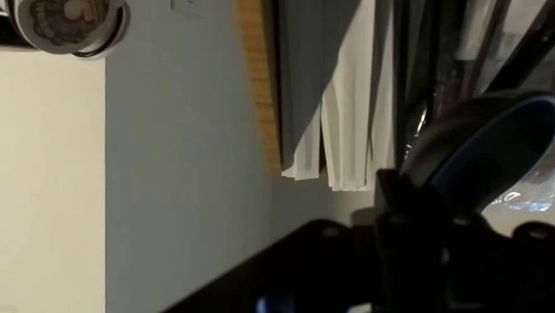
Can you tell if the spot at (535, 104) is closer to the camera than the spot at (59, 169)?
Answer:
Yep.
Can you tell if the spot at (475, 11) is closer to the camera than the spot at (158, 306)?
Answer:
Yep.
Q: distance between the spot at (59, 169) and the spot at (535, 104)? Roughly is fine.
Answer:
Estimated: 63 centimetres.
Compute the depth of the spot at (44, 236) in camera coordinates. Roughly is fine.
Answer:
67 centimetres or so.
